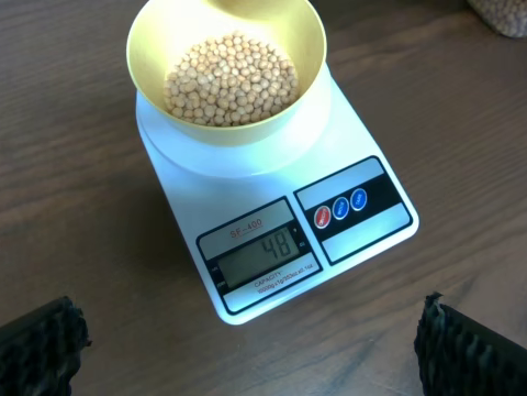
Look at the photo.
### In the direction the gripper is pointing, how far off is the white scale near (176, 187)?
Approx. 5.9 inches

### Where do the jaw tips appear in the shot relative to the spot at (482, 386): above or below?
Above

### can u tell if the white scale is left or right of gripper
Left

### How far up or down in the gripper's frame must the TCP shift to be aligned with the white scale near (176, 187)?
Down 1.1 inches

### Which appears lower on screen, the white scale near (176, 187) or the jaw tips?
The jaw tips

